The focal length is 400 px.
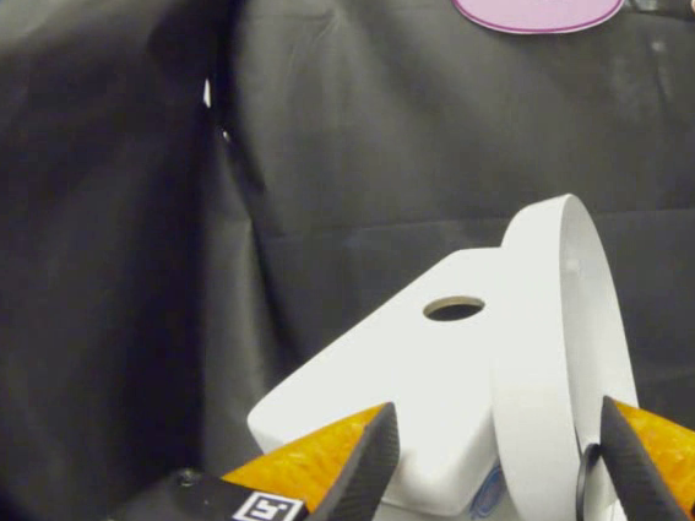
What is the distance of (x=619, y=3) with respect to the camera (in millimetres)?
367

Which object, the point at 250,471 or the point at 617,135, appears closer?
the point at 250,471

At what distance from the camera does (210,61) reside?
53.0 cm

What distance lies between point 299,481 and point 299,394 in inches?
4.33

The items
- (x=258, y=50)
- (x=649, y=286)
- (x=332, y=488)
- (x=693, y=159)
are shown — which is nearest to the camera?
(x=332, y=488)

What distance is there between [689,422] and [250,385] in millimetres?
846

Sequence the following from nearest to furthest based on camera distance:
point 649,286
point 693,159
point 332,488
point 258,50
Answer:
point 332,488
point 693,159
point 649,286
point 258,50

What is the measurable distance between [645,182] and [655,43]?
0.26m

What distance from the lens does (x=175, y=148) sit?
0.47 m

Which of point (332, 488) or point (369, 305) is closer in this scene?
point (332, 488)

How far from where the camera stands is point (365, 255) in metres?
0.60

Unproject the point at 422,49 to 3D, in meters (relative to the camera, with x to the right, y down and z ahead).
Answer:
(0.079, -0.349, 0.506)

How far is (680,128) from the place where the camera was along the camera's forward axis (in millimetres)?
414

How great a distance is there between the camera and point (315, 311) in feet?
2.10

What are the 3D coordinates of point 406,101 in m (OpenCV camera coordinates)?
(0.068, -0.260, 0.535)

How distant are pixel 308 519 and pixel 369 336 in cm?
18.5

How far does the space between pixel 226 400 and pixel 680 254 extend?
2.380ft

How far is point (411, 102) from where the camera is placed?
53.4cm

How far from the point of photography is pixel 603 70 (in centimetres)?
43.0

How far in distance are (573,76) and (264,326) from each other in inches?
23.62

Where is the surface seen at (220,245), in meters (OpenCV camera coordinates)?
(-0.184, -0.022, 0.550)

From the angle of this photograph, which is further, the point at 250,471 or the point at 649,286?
the point at 649,286

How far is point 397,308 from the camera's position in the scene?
300 millimetres
